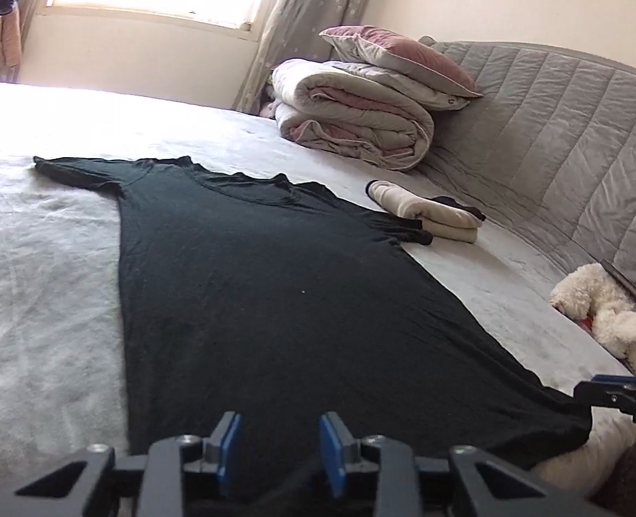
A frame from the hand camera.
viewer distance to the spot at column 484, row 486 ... 2.8in.
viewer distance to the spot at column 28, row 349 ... 7.5in.
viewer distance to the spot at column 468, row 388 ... 12.3in.
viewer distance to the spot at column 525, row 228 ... 38.8in.
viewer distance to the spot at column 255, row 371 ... 9.7in.
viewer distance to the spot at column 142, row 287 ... 11.2in.
